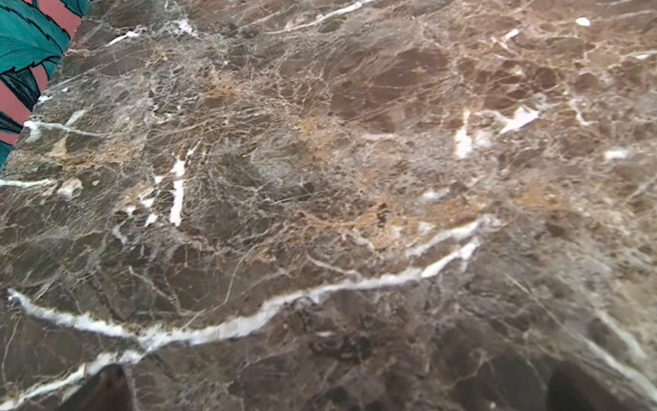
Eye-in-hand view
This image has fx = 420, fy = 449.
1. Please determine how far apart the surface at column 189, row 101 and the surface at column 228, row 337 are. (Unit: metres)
0.140 metres.
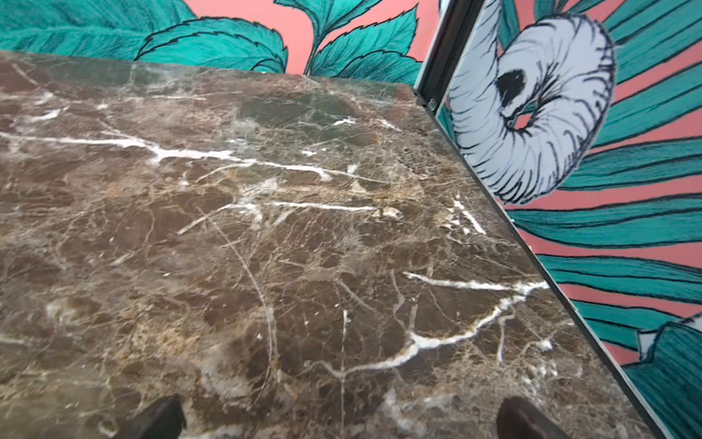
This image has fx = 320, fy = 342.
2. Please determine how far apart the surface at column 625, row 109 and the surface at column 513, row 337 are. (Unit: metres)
0.199 metres.
